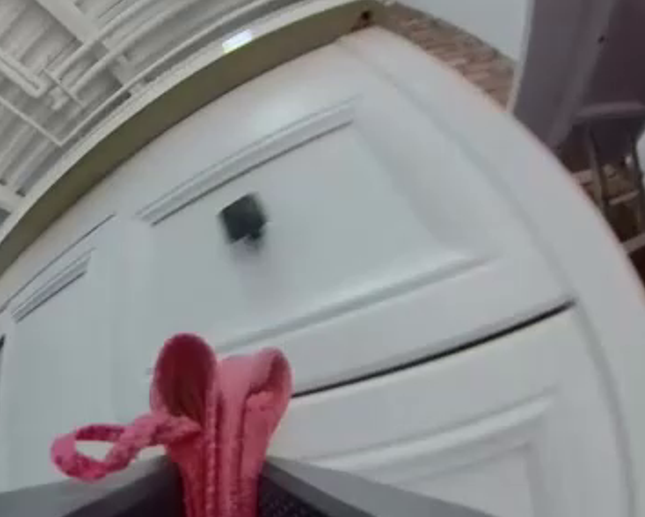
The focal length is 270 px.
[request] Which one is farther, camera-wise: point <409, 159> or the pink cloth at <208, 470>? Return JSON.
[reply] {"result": "point <409, 159>"}
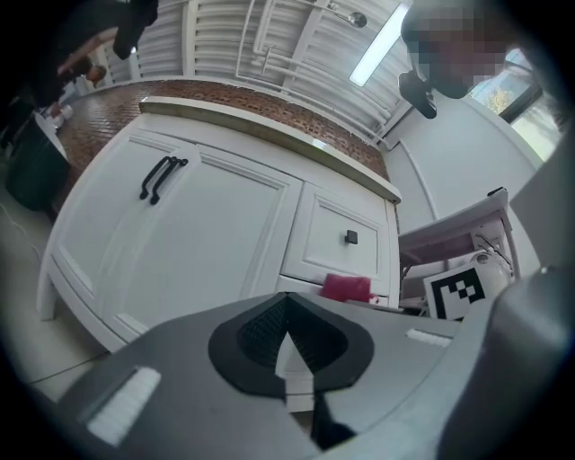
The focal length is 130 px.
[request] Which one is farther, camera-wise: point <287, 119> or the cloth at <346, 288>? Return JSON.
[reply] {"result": "point <287, 119>"}
